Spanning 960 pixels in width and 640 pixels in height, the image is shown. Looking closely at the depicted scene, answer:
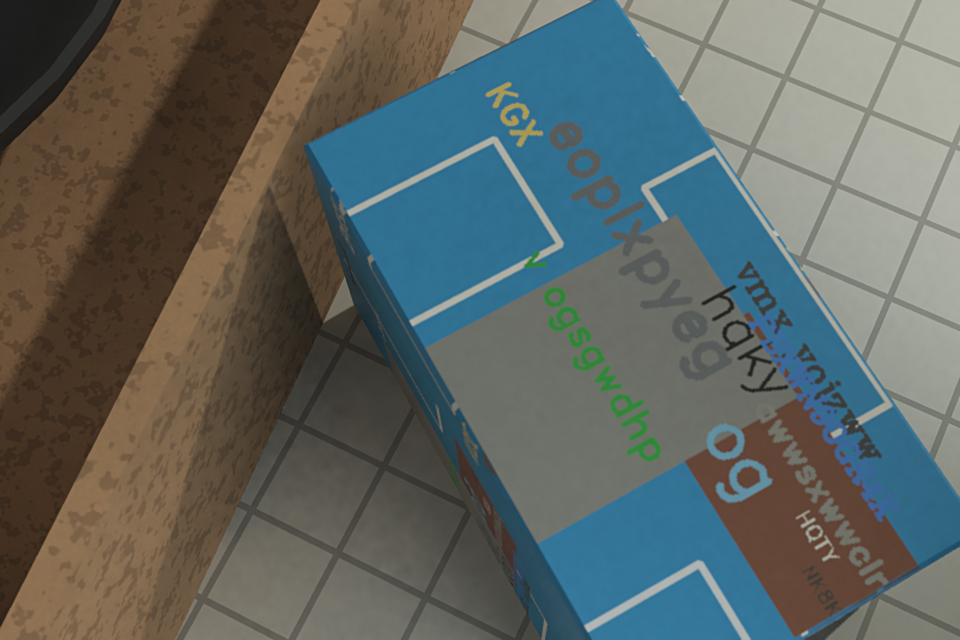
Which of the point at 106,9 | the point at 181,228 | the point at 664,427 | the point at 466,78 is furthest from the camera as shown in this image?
the point at 181,228

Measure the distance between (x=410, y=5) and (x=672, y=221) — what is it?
9.0 centimetres

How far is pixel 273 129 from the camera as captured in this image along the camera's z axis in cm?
24.8

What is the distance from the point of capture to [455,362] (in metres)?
0.226

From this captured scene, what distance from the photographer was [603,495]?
21.8cm

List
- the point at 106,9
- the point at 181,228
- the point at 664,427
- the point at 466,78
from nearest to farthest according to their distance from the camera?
the point at 664,427 < the point at 466,78 < the point at 106,9 < the point at 181,228

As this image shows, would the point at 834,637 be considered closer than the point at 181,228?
Yes

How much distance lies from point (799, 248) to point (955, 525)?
0.115 metres

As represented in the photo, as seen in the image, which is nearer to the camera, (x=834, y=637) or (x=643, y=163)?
(x=643, y=163)

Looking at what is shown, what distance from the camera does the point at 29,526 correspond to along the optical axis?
298 millimetres

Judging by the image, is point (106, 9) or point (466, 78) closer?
point (466, 78)

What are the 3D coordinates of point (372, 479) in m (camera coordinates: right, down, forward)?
(-0.024, 0.035, 0.302)

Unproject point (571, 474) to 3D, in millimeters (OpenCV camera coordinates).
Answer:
(15, 25, 219)

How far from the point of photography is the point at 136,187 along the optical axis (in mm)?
325

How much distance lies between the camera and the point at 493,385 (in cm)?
22.4

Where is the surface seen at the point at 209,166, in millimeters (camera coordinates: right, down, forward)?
(-64, -37, 326)

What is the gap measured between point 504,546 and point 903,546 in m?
0.078

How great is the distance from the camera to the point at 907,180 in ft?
1.062

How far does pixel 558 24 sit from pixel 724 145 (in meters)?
0.093

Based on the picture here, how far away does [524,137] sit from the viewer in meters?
0.240

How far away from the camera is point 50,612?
0.720 feet

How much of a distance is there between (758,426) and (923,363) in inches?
4.08

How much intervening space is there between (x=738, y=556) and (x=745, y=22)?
0.555 feet
